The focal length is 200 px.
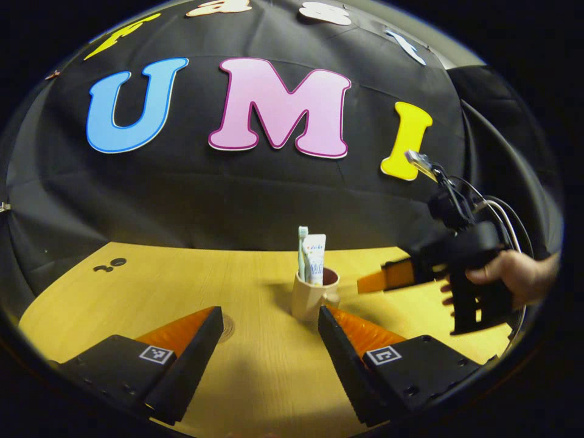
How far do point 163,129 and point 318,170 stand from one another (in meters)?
0.422

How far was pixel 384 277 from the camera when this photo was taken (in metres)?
0.270

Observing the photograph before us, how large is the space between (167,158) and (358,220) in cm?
58.9

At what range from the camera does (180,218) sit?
1.599ft

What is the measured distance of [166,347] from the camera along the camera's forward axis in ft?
0.219

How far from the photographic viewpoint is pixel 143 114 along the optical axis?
1.015ft

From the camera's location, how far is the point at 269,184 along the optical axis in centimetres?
49.7

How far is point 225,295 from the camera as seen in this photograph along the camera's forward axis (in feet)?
1.192

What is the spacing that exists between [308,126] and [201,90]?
0.295m

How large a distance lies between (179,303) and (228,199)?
1.040 feet

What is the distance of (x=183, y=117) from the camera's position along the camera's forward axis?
14.11 inches

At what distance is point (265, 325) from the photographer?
29.3 centimetres

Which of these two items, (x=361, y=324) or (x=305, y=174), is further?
(x=305, y=174)

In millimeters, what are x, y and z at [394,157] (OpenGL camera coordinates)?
(331, 220, -533)

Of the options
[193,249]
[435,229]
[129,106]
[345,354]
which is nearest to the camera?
[345,354]

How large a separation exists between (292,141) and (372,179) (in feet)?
0.898

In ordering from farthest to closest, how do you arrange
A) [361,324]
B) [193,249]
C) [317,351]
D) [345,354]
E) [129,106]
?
[193,249] > [129,106] > [317,351] > [361,324] > [345,354]

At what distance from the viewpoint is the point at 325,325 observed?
12.7cm

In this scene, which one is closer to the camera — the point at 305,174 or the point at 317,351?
the point at 317,351

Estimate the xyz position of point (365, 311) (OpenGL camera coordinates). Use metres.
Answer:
(0.173, -0.232, -0.372)

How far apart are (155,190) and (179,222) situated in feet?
0.422

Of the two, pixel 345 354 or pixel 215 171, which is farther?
pixel 215 171

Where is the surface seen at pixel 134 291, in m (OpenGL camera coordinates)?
(-0.333, -0.176, -0.289)
